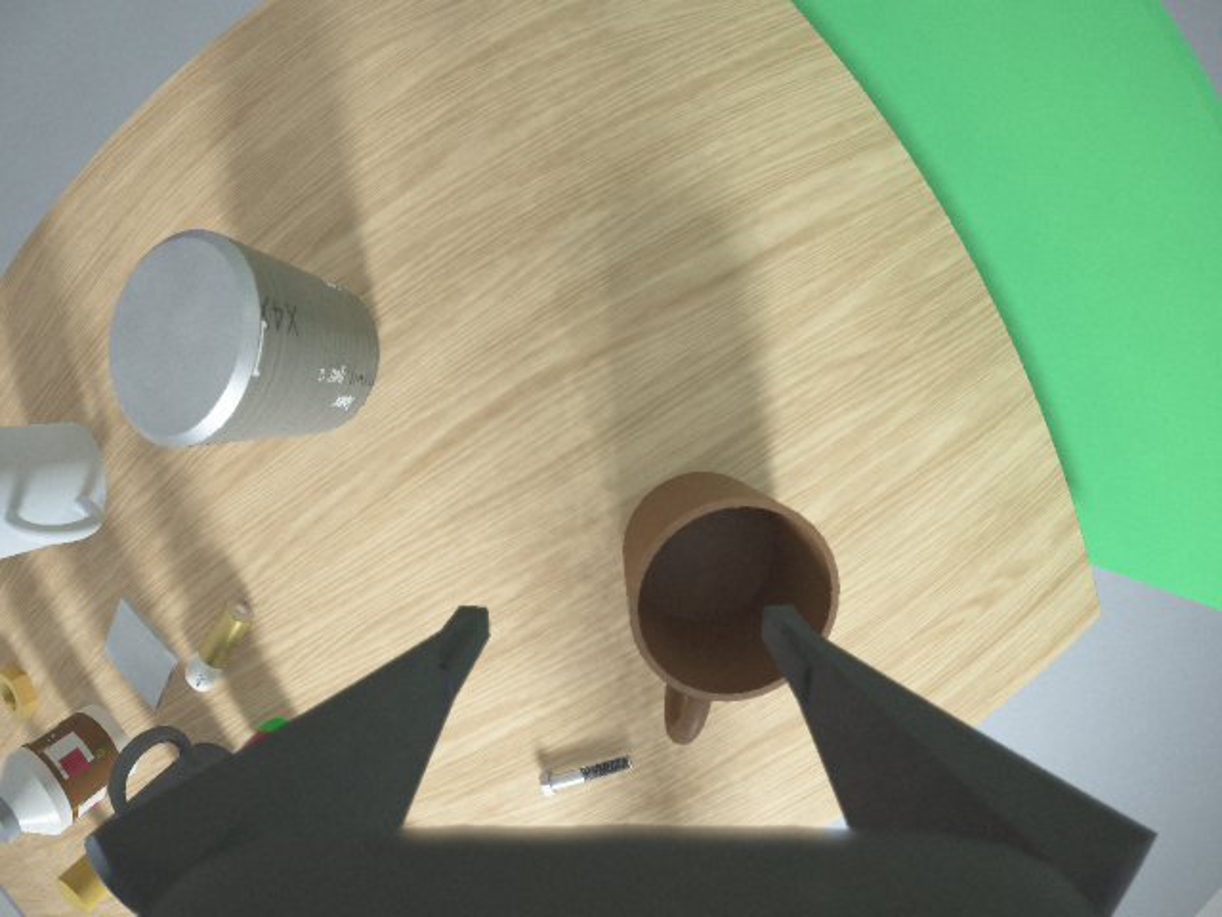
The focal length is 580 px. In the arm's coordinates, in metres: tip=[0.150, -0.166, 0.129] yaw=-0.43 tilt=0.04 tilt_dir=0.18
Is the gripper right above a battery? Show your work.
Battery: pixel (218, 644)
Going straight down, the gripper lands at: (617, 527)
Offset right in the picture: about -0.215 m
Offset up in the picture: about -0.066 m
Picture right, in the arm's axes = (cos(yaw), sin(yaw)) = (cos(-0.43), sin(-0.43)) = (0.909, -0.417)
Picture up, in the arm's axes = (-sin(yaw), cos(yaw)) = (0.417, 0.909)
Move = offset right * picture right + offset up * picture up = -0.215 * (0.909, -0.417) + (-0.066) * (0.417, 0.909) = (-0.223, 0.030) m
Target = tip + move = (0.150, -0.166) + (-0.223, 0.030) = (-0.073, -0.136) m
Length of the move = sqrt((-0.223)^2 + 0.030^2) = 0.225 m
Lined up (within 0.02 m)? 0.225 >= 0.02, so no
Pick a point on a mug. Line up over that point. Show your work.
Mug: pixel (718, 589)
Going straight down, the gripper lands at: (617, 527)
Offset right in the picture: about 0.046 m
Offset up in the picture: about -0.029 m
Picture right, in the arm's axes = (cos(yaw), sin(yaw)) = (cos(-0.43), sin(-0.43)) = (0.909, -0.417)
Picture up, in the arm's axes = (-sin(yaw), cos(yaw)) = (0.417, 0.909)
Move = offset right * picture right + offset up * picture up = 0.046 * (0.909, -0.417) + (-0.029) * (0.417, 0.909) = (0.030, -0.046) m
Target = tip + move = (0.150, -0.166) + (0.030, -0.046) = (0.180, -0.212) m
Length of the move = sqrt(0.030^2 + (-0.046)^2) = 0.055 m
Lined up already (within 0.02 m)? 0.055 >= 0.02, so no
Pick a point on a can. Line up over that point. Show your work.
Can: pixel (235, 346)
Going straight down, the gripper lands at: (617, 527)
Offset right in the picture: about -0.117 m
Offset up in the picture: about 0.076 m
Picture right, in the arm's axes = (cos(yaw), sin(yaw)) = (cos(-0.43), sin(-0.43)) = (0.909, -0.417)
Picture up, in the arm's axes = (-sin(yaw), cos(yaw)) = (0.417, 0.909)
Move = offset right * picture right + offset up * picture up = -0.117 * (0.909, -0.417) + 0.076 * (0.417, 0.909) = (-0.075, 0.118) m
Target = tip + move = (0.150, -0.166) + (-0.075, 0.118) = (0.075, -0.048) m
Length of the move = sqrt((-0.075)^2 + 0.118^2) = 0.140 m
Lined up already (within 0.02 m)? 0.140 >= 0.02, so no
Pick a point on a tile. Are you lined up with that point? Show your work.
Tile: pixel (140, 652)
Going straight down, the gripper lands at: (617, 527)
Offset right in the picture: about -0.300 m
Offset up in the picture: about -0.087 m
Picture right, in the arm's axes = (cos(yaw), sin(yaw)) = (cos(-0.43), sin(-0.43)) = (0.909, -0.417)
Picture up, in the arm's axes = (-sin(yaw), cos(yaw)) = (0.417, 0.909)
Move = offset right * picture right + offset up * picture up = -0.300 * (0.909, -0.417) + (-0.087) * (0.417, 0.909) = (-0.309, 0.046) m
Target = tip + move = (0.150, -0.166) + (-0.309, 0.046) = (-0.159, -0.120) m
Length of the move = sqrt((-0.309)^2 + 0.046^2) = 0.312 m
Lined up (within 0.02 m)? 0.312 >= 0.02, so no
